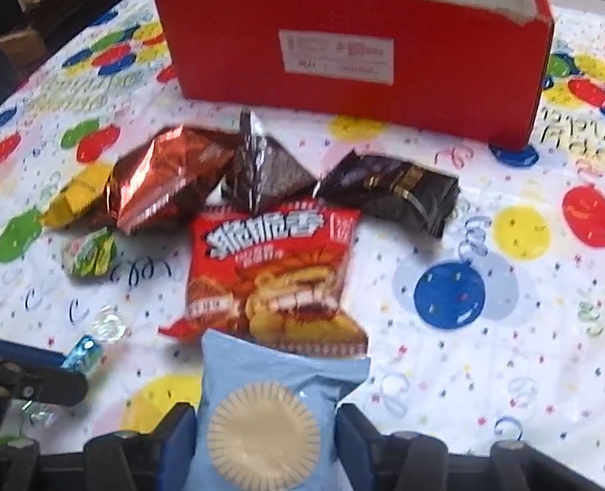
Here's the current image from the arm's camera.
what depth is point 399,332 at
23.8 centimetres
quick q: point 576,439 under 30 centimetres from the cam? Return a boolean.
True
whats closer to the camera point 282,398 or point 33,180
Point 282,398
how far apart point 484,256 and point 282,398
17.4 centimetres
I'd like the distance from the camera to point 22,187.
35.4 centimetres
